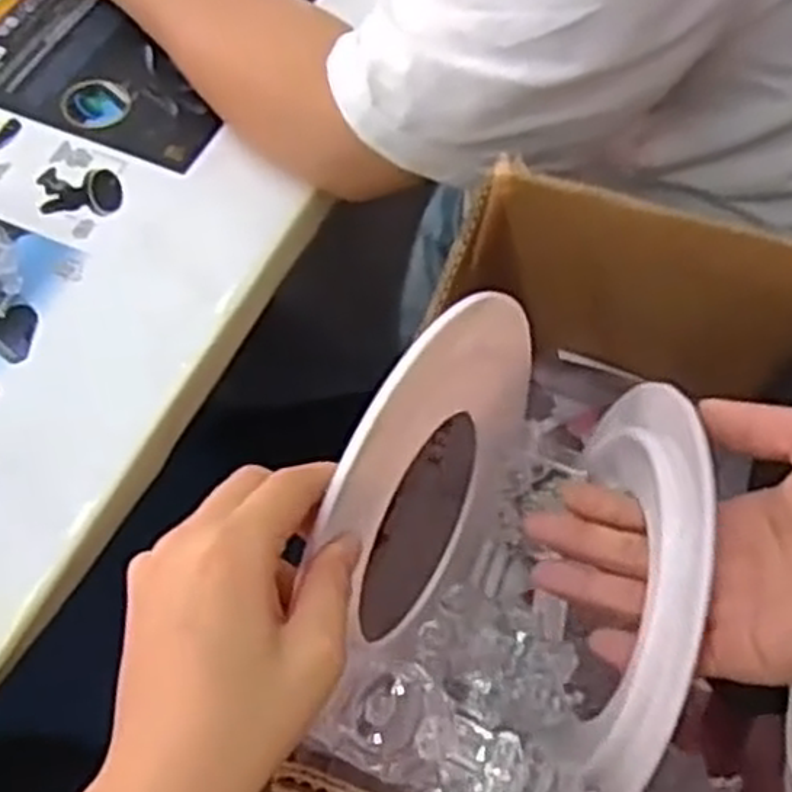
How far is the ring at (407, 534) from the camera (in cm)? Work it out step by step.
Edge pixels: (530, 329), (320, 721)
Real size ≈ 17.6 cm
Size in the image = √((530 - 320)² + (721 - 329)²) = 445 px
Focal length ≈ 1010 px
Depth = focal length × real size / size in the image = 1010 × 17.6 / 445 = 39.9 cm
